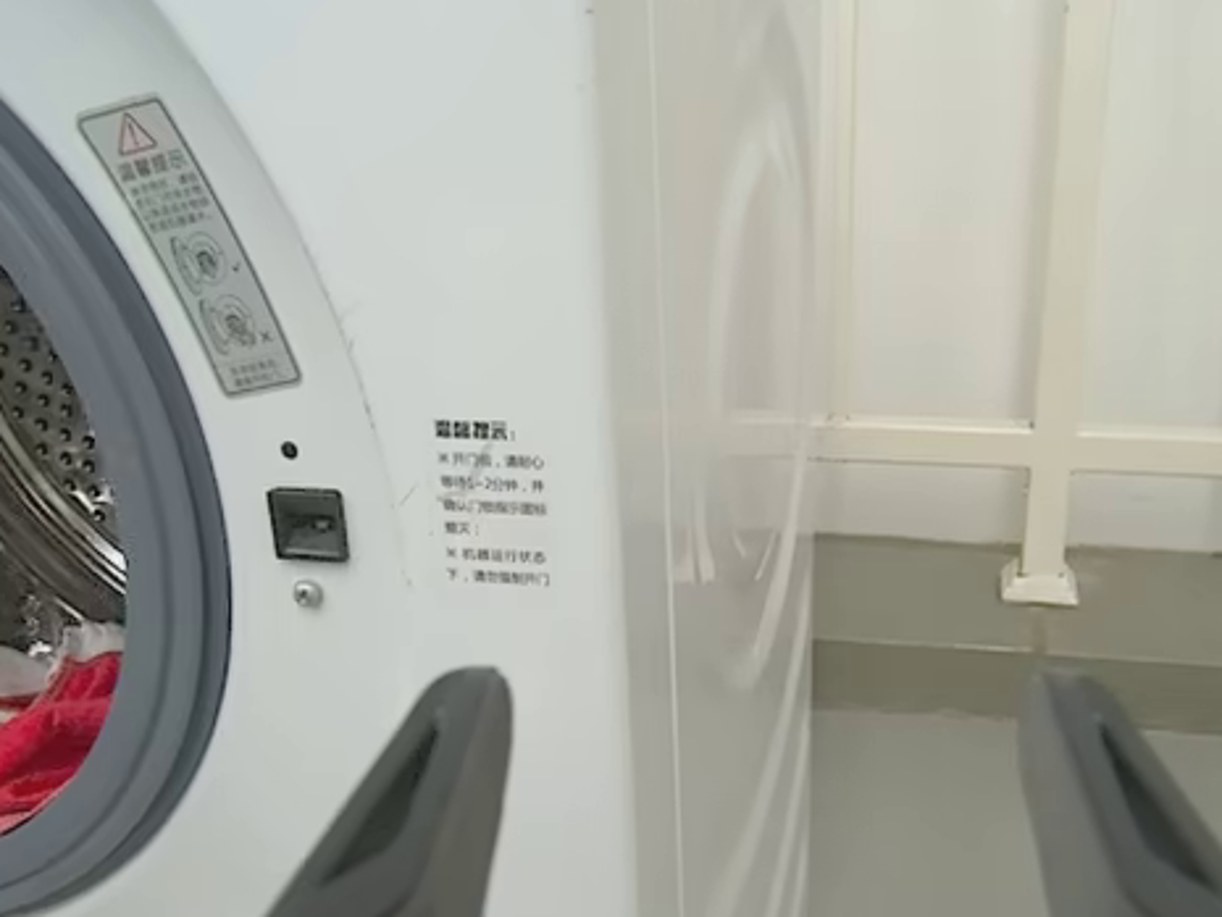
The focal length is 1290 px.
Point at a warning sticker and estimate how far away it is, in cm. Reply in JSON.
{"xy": [135, 140], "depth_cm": 34.9}
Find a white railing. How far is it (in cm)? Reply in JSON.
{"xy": [1047, 450], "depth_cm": 131.0}
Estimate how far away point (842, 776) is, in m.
1.167
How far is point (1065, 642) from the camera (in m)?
1.251
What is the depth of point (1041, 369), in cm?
127.1
